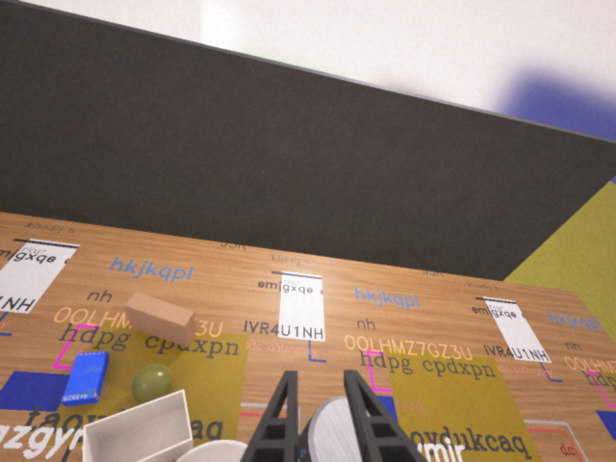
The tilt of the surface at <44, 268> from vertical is 90°.
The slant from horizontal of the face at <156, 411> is 90°.
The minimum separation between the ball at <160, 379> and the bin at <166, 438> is 6 mm.
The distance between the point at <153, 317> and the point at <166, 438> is 130 mm.
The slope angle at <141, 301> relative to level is 0°.
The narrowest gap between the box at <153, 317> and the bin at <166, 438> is 70 mm.
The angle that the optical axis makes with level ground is 42°.
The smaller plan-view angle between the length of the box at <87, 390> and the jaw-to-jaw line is 79°.
